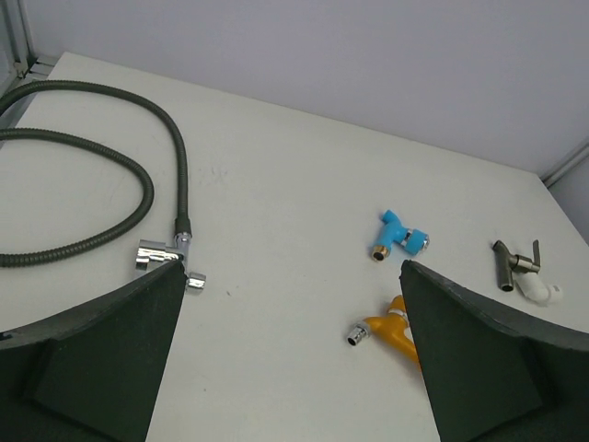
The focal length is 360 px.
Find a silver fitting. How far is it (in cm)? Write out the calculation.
Position in the image: (361, 331)
Edges: (347, 339), (368, 326)
Size in the image = √((368 − 347)² + (339 − 326)²) = 25 px
Physical size ≈ 3.1 cm
Depth = focal length × physical size / size in the image = 360 × 3.1 / 25 = 44.6 cm
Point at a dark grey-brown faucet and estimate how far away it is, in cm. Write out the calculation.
Position in the image: (510, 262)
Edges: (496, 266), (540, 265)
Size in the image = √((540 − 496)² + (266 − 265)²) = 44 px
Physical size ≈ 7.7 cm
Depth = focal length × physical size / size in the image = 360 × 7.7 / 44 = 63.0 cm
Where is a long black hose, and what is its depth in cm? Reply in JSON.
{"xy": [21, 260], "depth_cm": 36.4}
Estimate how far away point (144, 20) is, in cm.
58.1
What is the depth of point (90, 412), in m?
0.083
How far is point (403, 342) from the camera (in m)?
0.437
